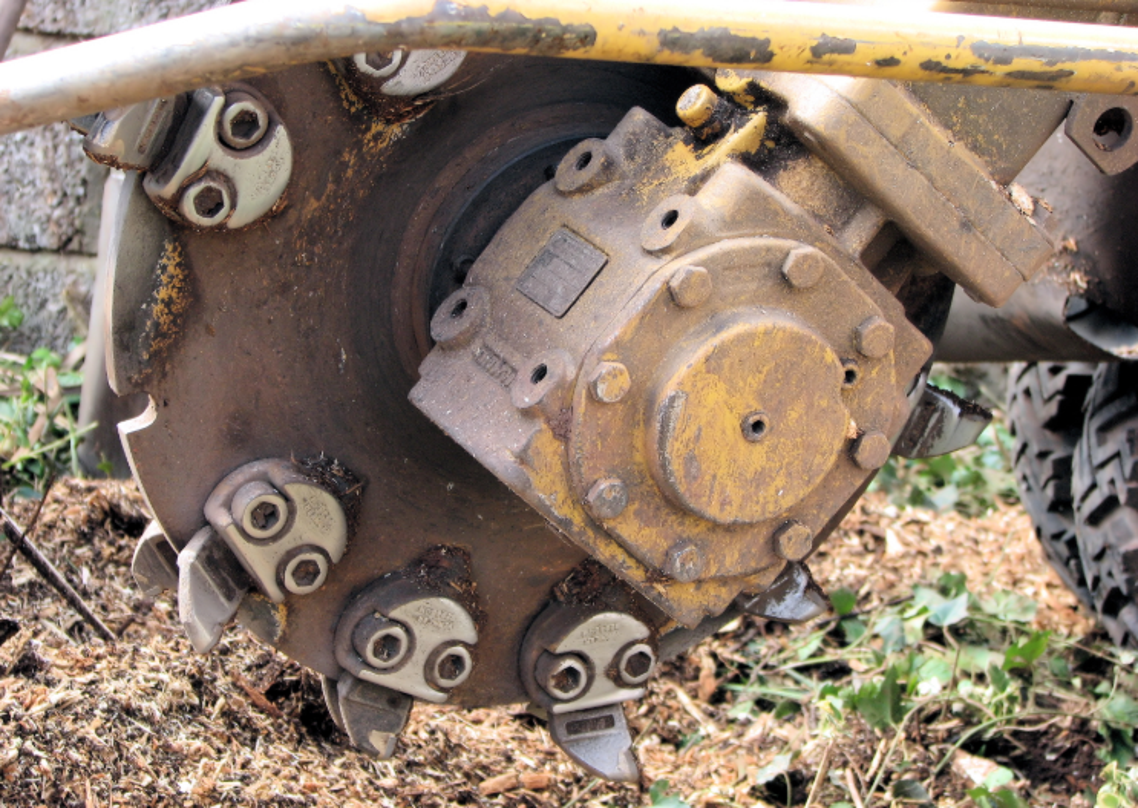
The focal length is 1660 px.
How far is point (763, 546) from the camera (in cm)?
82.8
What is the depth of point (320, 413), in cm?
85.0
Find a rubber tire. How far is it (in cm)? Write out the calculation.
Location: (1051, 457)
Edge pixels: (1042, 365), (1085, 604)
Size in pixels = sqrt((1085 - 1042)^2 + (604 - 365)^2) = 243 px
Real size ≈ 18.1 cm
Depth = focal length * real size / size in pixels = 1660 * 18.1 / 243 = 123.6 cm
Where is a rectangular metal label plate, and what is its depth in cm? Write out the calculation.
Location: (561, 272)
Edge pixels: (533, 301), (588, 243)
Size in pixels = sqrt((588 - 533)^2 + (301 - 243)^2) = 80 px
Real size ≈ 3.9 cm
Depth = focal length * real size / size in pixels = 1660 * 3.9 / 80 = 80.9 cm
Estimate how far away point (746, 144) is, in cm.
80.4
